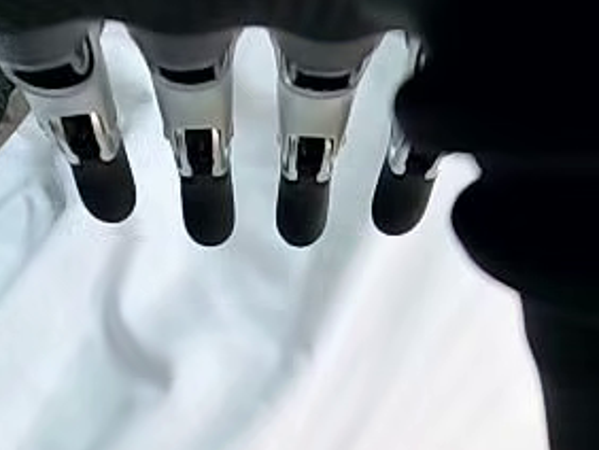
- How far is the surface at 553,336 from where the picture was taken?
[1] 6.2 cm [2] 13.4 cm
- [1]
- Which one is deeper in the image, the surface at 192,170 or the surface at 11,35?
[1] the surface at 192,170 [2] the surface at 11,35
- [1]
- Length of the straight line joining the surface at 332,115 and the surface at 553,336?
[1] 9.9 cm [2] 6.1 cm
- [1]
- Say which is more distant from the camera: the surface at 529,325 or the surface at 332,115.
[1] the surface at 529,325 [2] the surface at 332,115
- [2]
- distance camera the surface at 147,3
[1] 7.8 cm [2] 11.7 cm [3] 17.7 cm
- [1]
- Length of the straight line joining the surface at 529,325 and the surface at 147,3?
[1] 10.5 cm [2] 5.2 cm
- [2]
